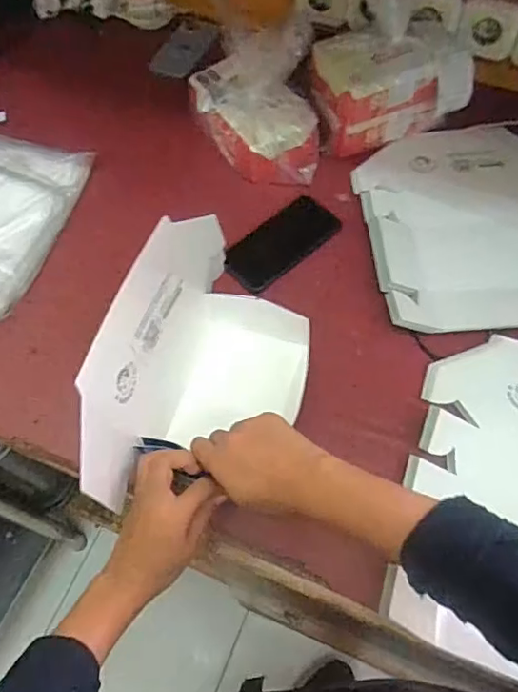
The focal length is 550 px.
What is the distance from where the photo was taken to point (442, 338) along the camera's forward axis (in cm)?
67.2

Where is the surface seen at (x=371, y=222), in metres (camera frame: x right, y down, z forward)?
(0.149, -0.163, 0.732)

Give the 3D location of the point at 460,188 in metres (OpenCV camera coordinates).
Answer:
(0.286, -0.224, 0.786)

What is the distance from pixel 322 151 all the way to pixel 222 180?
155 millimetres

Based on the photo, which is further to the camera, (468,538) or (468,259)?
(468,259)

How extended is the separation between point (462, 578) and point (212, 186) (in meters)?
0.629

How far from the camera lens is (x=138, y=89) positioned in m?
0.938

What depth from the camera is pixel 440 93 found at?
0.748 m

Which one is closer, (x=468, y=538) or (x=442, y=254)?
(x=468, y=538)

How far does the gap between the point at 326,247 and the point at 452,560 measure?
46.5 centimetres

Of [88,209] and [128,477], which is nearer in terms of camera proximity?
[128,477]

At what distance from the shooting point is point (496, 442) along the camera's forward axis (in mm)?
604

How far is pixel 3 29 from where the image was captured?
989mm

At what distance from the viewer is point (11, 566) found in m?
1.225

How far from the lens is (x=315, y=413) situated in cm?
64.1

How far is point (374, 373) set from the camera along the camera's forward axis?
0.659m

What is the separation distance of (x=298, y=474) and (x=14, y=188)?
1.946 feet

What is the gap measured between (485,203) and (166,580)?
24.91 inches

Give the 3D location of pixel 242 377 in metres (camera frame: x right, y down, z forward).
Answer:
(-0.017, 0.033, 0.576)

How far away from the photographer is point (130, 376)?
48.9 centimetres

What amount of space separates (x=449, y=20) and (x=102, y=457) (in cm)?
74.8

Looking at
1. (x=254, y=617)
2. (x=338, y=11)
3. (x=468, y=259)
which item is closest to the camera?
(x=468, y=259)

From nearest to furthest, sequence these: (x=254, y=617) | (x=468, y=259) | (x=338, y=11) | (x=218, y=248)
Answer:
1. (x=218, y=248)
2. (x=468, y=259)
3. (x=338, y=11)
4. (x=254, y=617)
